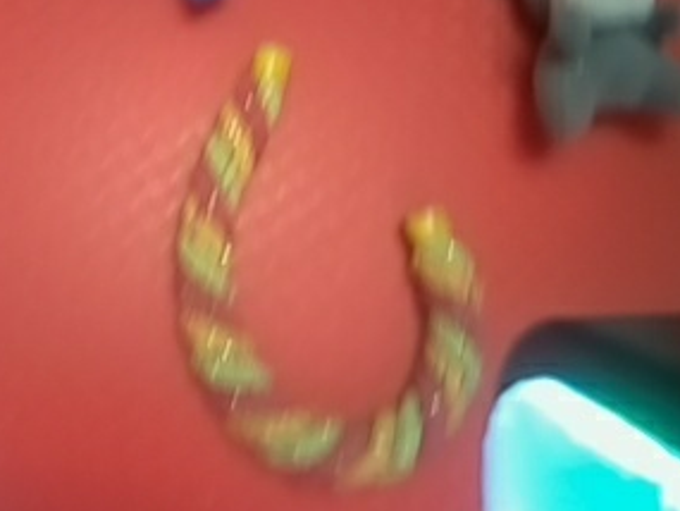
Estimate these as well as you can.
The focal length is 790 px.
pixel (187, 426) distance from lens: 24.0 cm
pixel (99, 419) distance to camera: 23.4 cm
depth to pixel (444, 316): 25.3 cm
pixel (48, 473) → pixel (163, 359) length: 4.7 cm
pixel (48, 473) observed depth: 23.0 cm
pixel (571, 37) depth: 24.9 cm
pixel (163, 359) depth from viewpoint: 24.0 cm
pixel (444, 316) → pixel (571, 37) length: 9.5 cm
